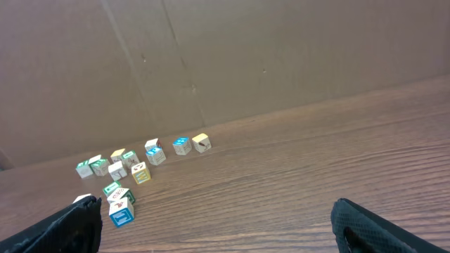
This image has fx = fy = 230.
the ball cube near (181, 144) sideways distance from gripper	10 cm to the left
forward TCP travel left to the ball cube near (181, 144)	39 cm
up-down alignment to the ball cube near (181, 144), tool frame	19 cm down
